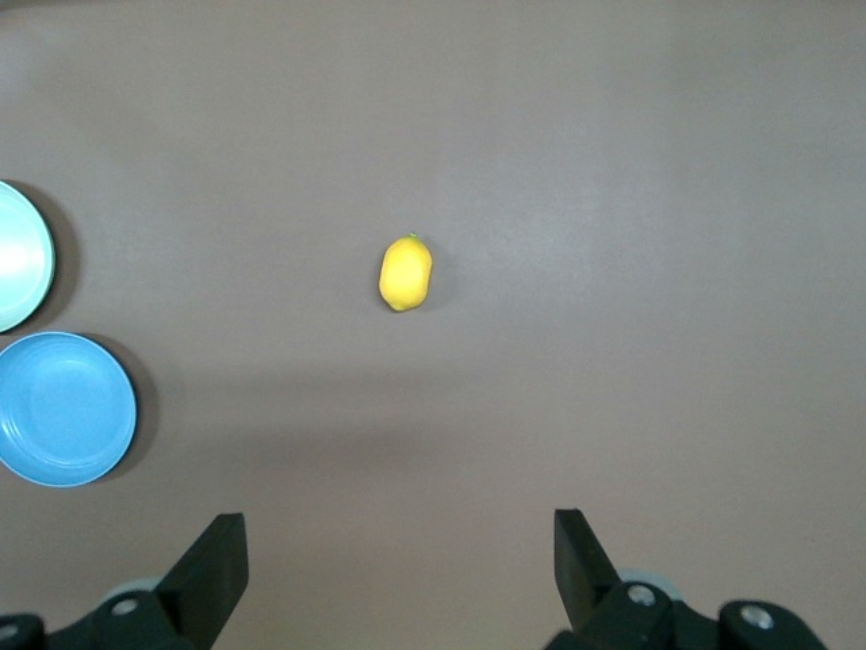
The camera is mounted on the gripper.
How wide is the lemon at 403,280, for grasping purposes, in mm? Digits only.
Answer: 54
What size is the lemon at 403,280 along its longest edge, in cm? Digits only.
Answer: 8.8
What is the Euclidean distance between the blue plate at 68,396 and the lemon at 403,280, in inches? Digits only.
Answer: 18.2
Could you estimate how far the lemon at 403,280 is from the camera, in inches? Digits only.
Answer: 23.2
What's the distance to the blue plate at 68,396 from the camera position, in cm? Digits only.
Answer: 66.4
